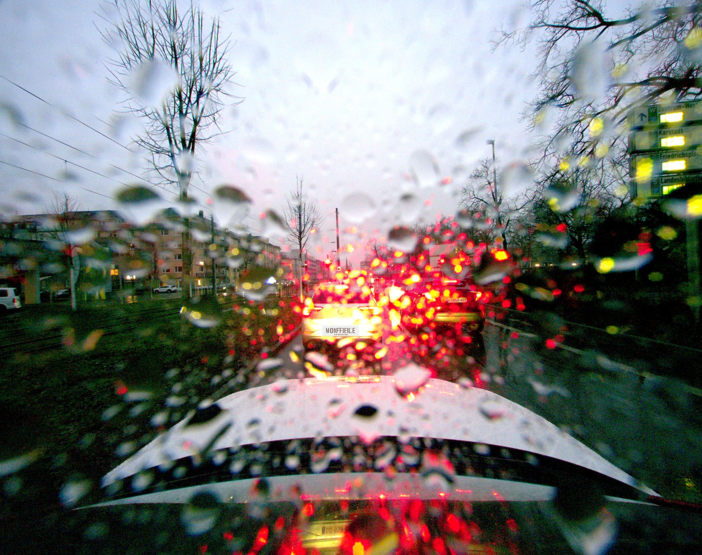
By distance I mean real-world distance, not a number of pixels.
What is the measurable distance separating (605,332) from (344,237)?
26847 mm

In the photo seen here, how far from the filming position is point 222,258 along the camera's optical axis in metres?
70.0

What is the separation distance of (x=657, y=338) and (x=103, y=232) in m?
83.1

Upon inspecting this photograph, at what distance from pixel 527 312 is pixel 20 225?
55.8 m

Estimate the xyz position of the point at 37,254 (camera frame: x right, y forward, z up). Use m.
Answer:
(-33.47, 27.59, 2.19)

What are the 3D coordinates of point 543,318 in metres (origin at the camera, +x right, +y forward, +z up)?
(6.54, 9.14, -1.44)

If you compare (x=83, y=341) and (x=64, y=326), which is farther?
(x=64, y=326)

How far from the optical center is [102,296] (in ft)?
114

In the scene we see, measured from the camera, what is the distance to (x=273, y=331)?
685 cm

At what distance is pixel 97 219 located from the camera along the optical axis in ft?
197

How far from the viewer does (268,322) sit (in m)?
8.51

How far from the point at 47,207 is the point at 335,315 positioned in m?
18.9

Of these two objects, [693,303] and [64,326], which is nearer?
[693,303]

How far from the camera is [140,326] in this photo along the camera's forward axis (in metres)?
9.06

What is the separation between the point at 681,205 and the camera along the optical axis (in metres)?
20.9

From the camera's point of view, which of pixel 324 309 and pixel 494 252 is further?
pixel 494 252

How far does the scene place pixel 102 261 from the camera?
115 feet

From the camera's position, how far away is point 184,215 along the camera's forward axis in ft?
16.3

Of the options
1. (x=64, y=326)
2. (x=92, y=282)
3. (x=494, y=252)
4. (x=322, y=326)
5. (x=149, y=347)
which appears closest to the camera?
(x=322, y=326)

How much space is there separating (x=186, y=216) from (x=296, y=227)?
32.8 ft

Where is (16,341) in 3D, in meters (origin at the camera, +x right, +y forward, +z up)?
(-9.18, 7.11, -1.76)

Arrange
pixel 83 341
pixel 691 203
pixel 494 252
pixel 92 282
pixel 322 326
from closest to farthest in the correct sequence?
1. pixel 322 326
2. pixel 83 341
3. pixel 494 252
4. pixel 691 203
5. pixel 92 282

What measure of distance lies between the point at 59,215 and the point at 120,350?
15004 millimetres
